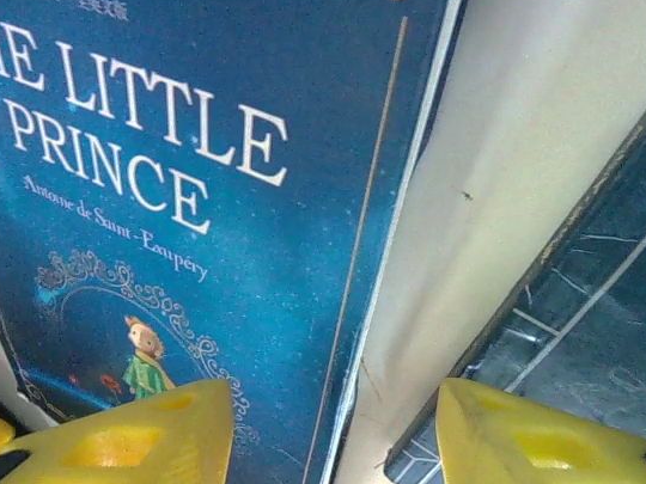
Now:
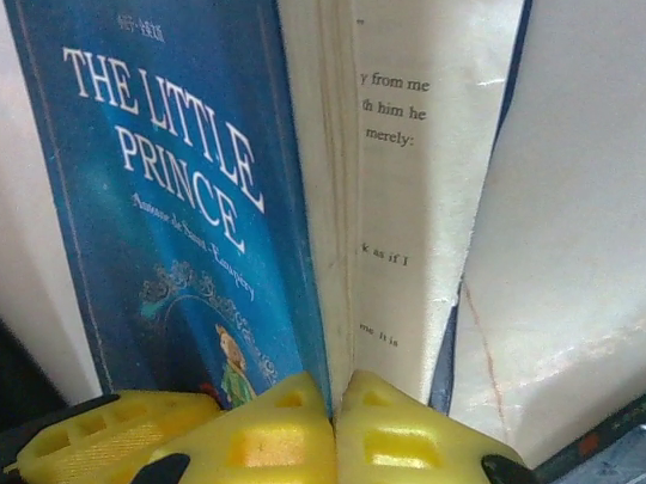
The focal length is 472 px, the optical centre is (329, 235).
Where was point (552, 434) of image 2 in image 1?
[415, 385]
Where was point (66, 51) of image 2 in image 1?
out of view
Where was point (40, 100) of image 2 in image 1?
out of view
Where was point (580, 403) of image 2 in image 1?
[429, 350]
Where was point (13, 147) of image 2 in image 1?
out of view
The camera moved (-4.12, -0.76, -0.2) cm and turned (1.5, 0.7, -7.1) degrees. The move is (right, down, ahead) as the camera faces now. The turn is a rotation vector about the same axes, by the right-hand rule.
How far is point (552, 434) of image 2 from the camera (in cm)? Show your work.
Match in image 1: (415, 385)
Lens distortion: small
Corrected for the turn = (415, 385) rotated by (-1.5, -0.7, 7.1) degrees = (390, 408)
Parallax in x = 390 − 552 = -162 px
Pixels from centre = 390 − 329 = 61 px
Depth = (focal length × move right − pixels from centre × move ahead) / parallax = (472 × (-4.12) − 61 × (-0.2)) / (-162) = (-1944.64 − (-12.2)) / (-162) = -1932.44 / (-162) = 11.9 cm
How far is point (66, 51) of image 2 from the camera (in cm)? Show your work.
Match in image 1: out of view, so can't triangulate
Depth by eye ≈ 14.0 cm
